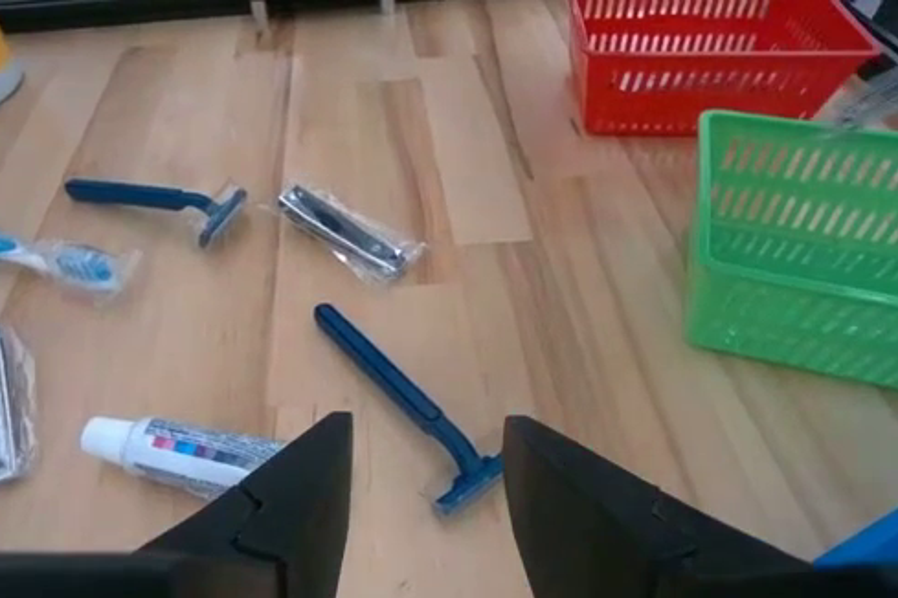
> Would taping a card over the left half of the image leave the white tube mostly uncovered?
No.
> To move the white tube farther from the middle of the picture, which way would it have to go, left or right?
Left.
